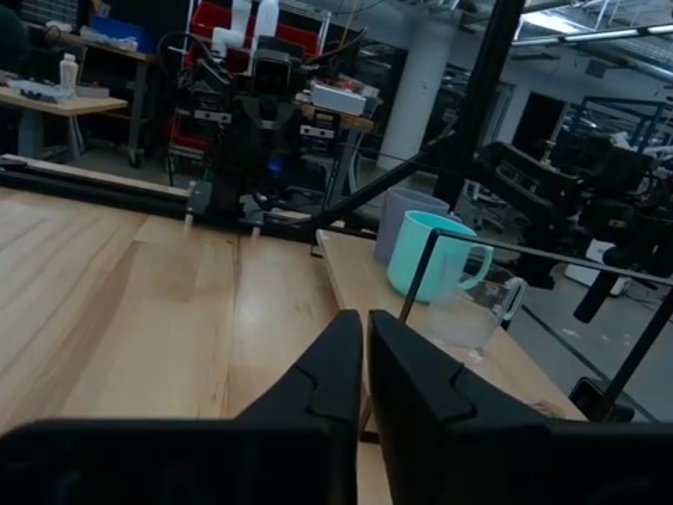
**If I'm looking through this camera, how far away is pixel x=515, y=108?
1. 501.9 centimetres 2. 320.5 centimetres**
1

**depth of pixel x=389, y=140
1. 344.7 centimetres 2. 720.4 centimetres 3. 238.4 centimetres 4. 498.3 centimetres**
4

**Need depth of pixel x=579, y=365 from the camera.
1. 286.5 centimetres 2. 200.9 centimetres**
1

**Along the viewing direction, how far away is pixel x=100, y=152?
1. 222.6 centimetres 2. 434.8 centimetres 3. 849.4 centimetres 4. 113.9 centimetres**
2

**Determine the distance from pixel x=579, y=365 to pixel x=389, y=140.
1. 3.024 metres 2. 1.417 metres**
1

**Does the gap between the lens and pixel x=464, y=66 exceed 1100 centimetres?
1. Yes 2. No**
2

